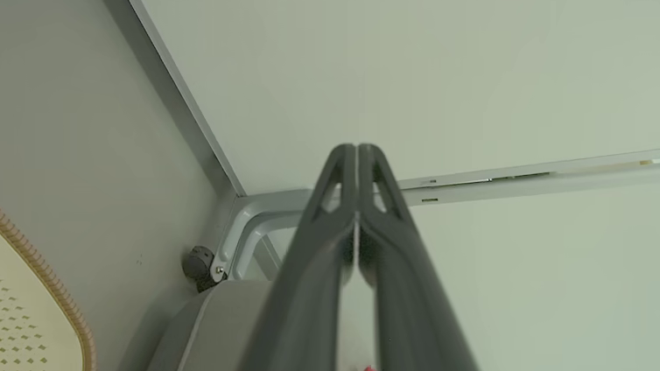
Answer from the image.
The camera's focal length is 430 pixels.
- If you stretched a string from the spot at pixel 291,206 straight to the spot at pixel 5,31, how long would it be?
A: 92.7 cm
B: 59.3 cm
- B
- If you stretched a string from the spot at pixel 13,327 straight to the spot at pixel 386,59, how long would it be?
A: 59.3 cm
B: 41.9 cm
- A
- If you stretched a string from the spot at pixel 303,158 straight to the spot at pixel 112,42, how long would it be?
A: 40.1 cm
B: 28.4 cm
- A
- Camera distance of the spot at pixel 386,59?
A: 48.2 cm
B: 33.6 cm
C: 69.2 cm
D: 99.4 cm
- C
